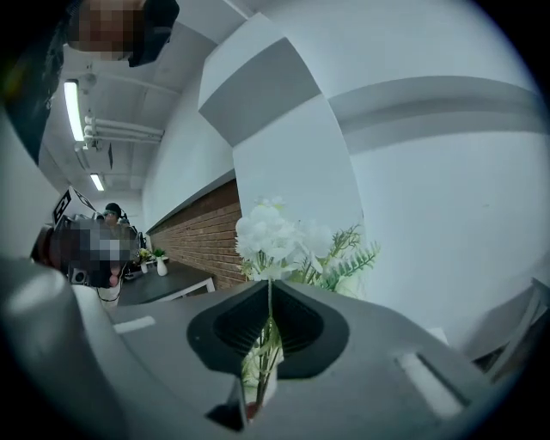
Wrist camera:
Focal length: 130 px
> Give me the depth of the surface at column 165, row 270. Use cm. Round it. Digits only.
106
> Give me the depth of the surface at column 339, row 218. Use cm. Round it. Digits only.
30
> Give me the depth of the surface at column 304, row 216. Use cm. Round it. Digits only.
35
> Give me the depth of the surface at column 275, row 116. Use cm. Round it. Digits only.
36
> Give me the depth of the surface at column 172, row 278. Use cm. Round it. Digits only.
96
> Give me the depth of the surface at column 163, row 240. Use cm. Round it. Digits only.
201
